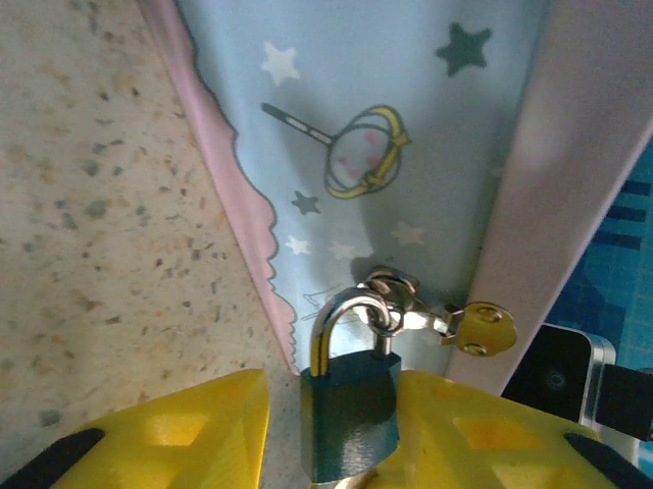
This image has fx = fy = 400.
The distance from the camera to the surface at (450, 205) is 7.5 cm.
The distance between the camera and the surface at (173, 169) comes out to 8.0 cm.
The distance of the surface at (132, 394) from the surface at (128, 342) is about 1.2 cm.
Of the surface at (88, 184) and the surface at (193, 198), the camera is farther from the surface at (193, 198).
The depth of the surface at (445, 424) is 6.5 cm.
